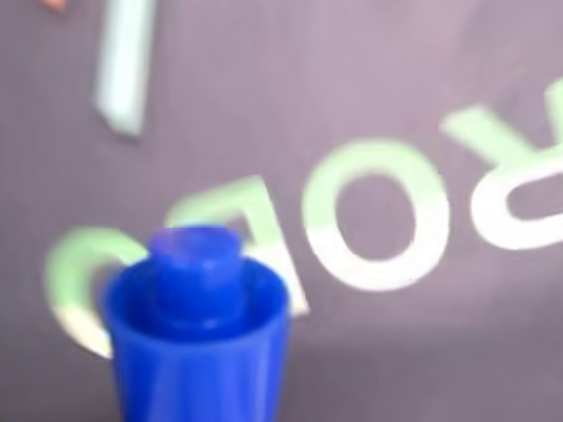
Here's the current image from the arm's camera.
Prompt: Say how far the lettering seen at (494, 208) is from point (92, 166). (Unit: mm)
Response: 114 millimetres

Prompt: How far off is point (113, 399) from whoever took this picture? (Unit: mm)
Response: 185 millimetres

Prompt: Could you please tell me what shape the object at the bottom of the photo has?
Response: It is roughly cylindrical, with a smaller round knob in the middle of its top.

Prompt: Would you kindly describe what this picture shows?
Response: A blurry close-up shows a blue, round-topped object in front of a purplish-grey surface with large pale green and white letters.

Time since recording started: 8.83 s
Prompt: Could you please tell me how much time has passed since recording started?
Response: 8.83 seconds

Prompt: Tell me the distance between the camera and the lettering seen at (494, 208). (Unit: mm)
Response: 160 millimetres

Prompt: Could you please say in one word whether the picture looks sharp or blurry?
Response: Blurry

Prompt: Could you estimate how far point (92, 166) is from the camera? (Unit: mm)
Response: 169 millimetres

